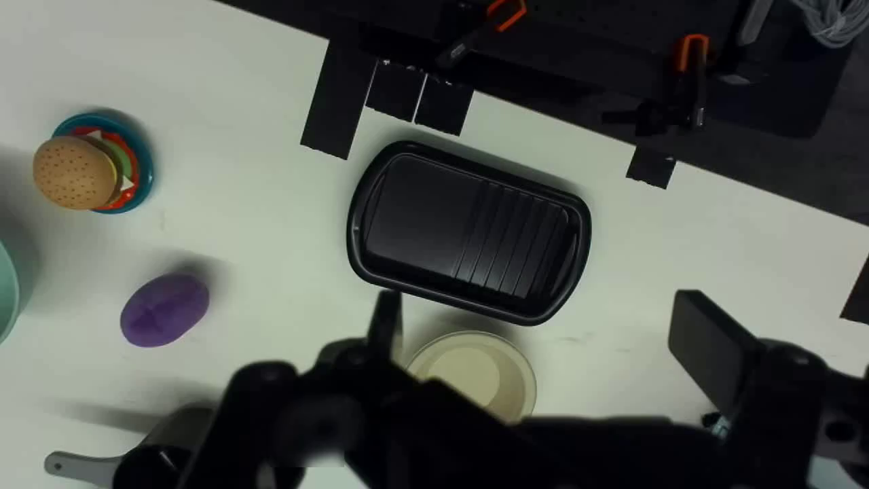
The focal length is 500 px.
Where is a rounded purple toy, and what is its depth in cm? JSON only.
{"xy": [167, 306], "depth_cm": 47.6}
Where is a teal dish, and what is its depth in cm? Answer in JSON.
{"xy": [91, 119], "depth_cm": 47.5}
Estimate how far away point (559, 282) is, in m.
0.555
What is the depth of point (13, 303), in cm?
49.1
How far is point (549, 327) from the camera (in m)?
0.588
